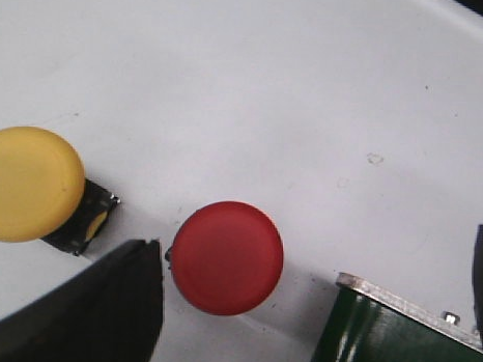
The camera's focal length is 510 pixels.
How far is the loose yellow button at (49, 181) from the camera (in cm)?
16.8
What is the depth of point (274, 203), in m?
0.258
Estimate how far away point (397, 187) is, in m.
0.275
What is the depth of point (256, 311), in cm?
24.2
